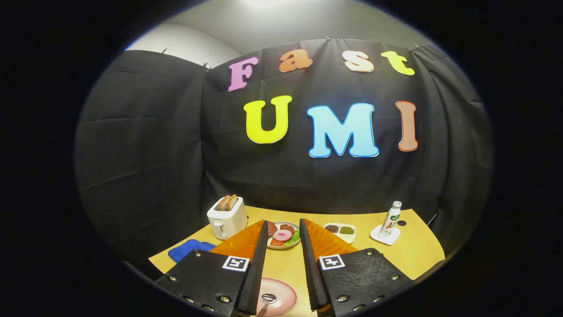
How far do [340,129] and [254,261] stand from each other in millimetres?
706

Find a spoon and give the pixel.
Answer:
[266,301]

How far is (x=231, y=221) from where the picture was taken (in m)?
0.465

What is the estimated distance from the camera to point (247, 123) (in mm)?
802

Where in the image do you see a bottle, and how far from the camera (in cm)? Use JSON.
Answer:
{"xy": [390, 219], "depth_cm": 40.5}

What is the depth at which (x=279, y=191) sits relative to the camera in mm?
793

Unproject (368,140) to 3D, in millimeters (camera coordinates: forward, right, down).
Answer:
(618, 406, -136)

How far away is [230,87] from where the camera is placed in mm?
820

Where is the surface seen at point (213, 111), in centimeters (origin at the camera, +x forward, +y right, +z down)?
(88.2, -52.1, -43.9)

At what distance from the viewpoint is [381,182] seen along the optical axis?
0.623 m

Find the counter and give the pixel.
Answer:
(418,251)

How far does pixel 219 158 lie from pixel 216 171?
114 mm

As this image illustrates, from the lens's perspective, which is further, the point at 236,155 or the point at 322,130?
the point at 236,155

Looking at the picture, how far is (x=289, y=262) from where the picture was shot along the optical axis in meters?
0.379

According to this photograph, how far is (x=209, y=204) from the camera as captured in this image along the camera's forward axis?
985 millimetres

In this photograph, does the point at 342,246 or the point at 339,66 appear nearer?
the point at 342,246

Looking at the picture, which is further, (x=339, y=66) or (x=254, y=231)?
(x=339, y=66)

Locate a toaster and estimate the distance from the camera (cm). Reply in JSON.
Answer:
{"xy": [226, 216], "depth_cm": 45.8}

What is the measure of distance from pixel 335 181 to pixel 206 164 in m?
0.880

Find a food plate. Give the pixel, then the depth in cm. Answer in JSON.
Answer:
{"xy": [283, 235], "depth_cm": 50.5}

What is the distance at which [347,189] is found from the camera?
0.680m

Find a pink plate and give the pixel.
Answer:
(286, 293)

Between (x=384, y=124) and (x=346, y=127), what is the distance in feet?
0.703
